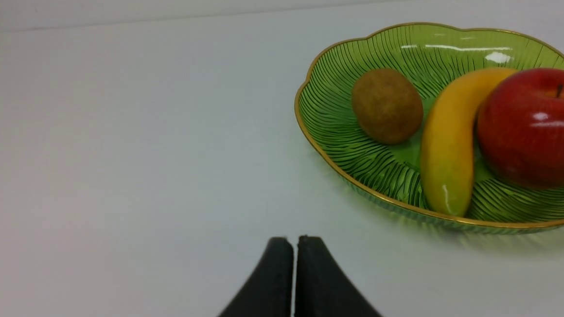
The depth of the spot at 62,3 is 0.549 meters.
Between the spot at 290,213 and the spot at 403,49, the one closer to the camera is the spot at 290,213.
Comparing how far the spot at 306,147 and the spot at 469,196 are from the camera, the nearer is the spot at 469,196.
Relative to the camera, the spot at 557,131 sits at a depth of 0.267 meters.
Measured in 3D, the distance from the spot at 62,3 to the spot at 469,196 is 0.521 meters.
